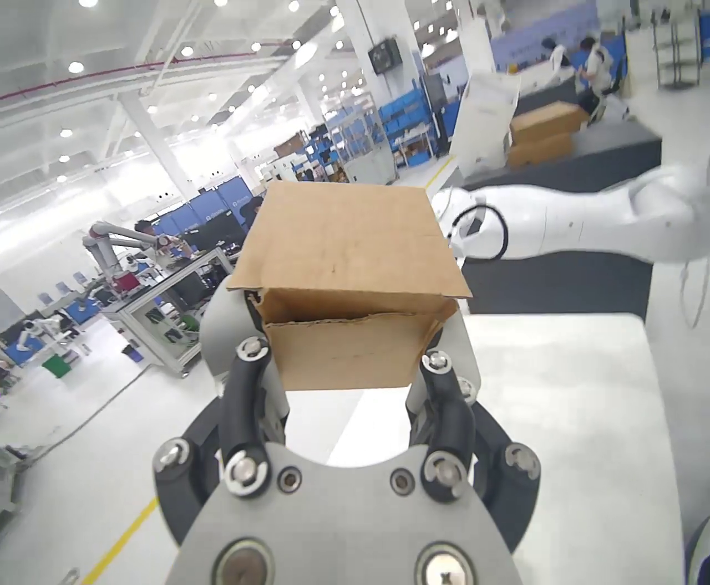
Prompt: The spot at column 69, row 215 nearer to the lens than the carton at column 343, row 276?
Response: nope

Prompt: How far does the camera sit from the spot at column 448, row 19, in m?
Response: Close to 5.761 m.

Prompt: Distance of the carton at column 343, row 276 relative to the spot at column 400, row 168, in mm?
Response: It's about 7894 mm.

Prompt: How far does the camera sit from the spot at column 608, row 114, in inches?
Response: The camera is 133.9 in from the spot at column 608, row 114.

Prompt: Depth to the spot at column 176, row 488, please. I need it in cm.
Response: I'd say 6.4 cm.

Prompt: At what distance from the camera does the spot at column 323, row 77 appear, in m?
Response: Somewhere near 6.861 m.

